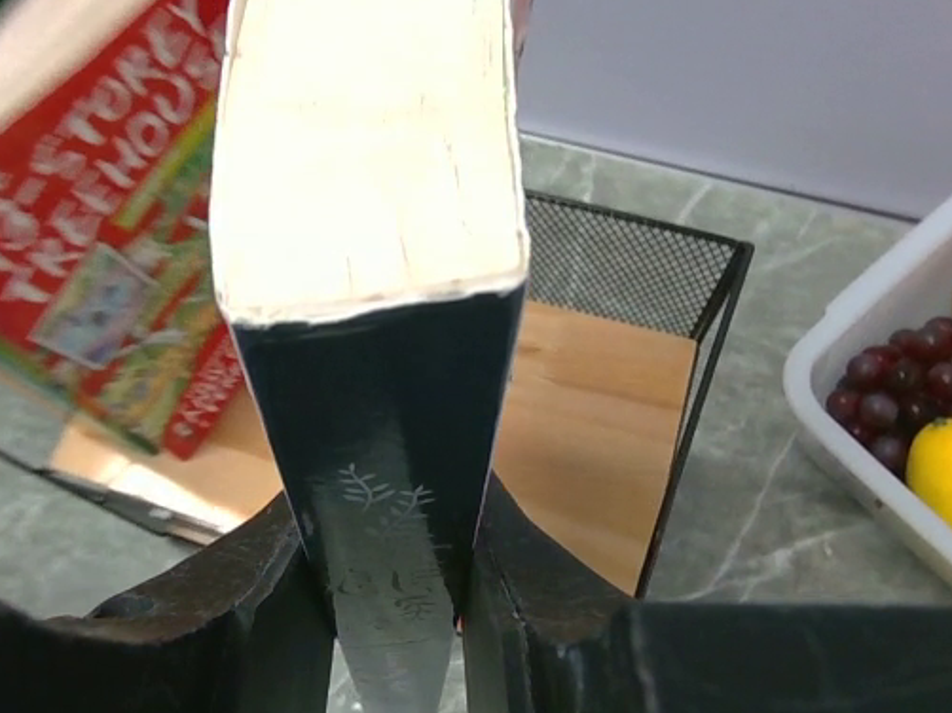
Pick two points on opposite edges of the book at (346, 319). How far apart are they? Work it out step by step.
Real size ≈ 2.3 cm
Edges: (224, 314), (515, 328)
Size in the image = √((515 − 224)² + (328 − 314)²) = 291 px
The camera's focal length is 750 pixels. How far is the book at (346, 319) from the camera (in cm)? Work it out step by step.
Depth = focal length × real size ÷ size in the image = 750 × 2.3 ÷ 291 = 5.9 cm
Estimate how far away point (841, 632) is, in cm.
3.3
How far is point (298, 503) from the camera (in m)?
0.09
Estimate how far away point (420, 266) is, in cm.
5.7
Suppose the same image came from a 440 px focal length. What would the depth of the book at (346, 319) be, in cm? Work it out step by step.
Depth = focal length × real size ÷ size in the image = 440 × 2.3 ÷ 291 = 3.5 cm
